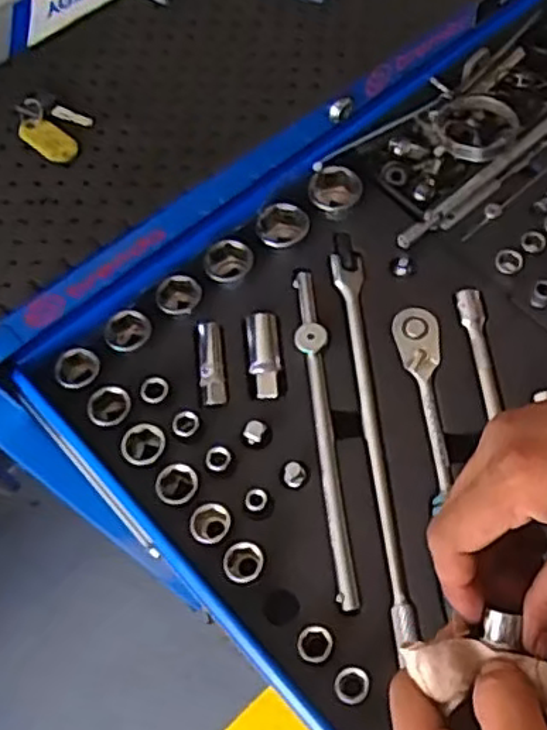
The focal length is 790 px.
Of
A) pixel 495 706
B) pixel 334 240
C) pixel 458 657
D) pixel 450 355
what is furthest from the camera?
pixel 334 240

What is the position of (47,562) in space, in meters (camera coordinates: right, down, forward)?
(-0.386, 0.349, 1.450)

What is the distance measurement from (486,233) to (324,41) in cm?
18.3

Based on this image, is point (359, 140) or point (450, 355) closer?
point (450, 355)

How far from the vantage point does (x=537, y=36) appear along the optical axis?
0.670 metres

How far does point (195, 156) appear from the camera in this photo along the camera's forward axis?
0.543 m

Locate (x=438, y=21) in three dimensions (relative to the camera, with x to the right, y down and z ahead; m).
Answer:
(0.130, -0.264, 0.601)

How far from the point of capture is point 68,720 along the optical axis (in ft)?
4.338

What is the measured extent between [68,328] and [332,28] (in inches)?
11.28

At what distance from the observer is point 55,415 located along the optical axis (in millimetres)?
536

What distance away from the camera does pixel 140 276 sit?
0.574 m

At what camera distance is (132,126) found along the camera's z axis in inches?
22.03

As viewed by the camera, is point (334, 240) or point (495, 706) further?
point (334, 240)

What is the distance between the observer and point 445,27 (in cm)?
60.2

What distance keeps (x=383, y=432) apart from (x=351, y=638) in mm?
137

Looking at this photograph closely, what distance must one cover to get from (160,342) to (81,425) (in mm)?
80

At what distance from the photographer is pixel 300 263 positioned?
1.952ft

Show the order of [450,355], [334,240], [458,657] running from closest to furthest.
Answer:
[458,657] → [450,355] → [334,240]

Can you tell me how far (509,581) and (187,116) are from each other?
381 mm

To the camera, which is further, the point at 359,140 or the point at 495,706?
the point at 359,140

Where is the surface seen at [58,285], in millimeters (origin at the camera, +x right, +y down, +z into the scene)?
(-129, -49, 517)

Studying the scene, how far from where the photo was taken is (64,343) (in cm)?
56.3

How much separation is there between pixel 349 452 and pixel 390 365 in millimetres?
71
